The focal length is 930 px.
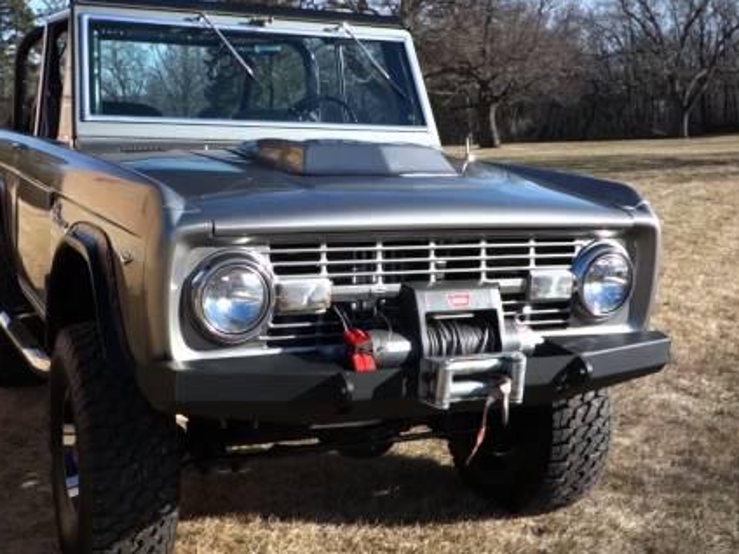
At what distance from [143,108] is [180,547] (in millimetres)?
1744

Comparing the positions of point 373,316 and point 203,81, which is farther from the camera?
point 203,81

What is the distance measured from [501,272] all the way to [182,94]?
5.69 ft

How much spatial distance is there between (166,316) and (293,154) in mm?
874

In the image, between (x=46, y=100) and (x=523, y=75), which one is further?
(x=523, y=75)

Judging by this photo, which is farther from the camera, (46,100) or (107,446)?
(46,100)

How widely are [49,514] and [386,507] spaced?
131cm

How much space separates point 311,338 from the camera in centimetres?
261

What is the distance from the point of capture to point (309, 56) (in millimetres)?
4118

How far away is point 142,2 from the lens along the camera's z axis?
3857mm

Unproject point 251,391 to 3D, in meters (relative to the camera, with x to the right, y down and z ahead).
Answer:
(-0.31, 0.30, 2.39)

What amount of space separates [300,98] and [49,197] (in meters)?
1.16

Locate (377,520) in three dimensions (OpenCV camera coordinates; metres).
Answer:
(0.03, 0.92, 3.50)

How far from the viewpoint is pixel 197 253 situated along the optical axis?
2.41 metres

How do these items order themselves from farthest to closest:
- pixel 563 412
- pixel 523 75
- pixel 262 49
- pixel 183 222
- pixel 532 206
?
pixel 523 75 > pixel 262 49 > pixel 563 412 > pixel 532 206 > pixel 183 222

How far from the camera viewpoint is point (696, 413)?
478 centimetres

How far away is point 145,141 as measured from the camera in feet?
11.9

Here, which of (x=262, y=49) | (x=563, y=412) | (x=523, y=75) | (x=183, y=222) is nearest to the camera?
(x=183, y=222)

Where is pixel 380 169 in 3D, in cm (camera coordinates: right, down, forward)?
(4, -35, 306)

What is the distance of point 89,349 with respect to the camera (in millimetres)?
2809

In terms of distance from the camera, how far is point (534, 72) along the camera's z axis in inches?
1311

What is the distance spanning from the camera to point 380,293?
2.65 meters

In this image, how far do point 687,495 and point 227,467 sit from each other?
191cm
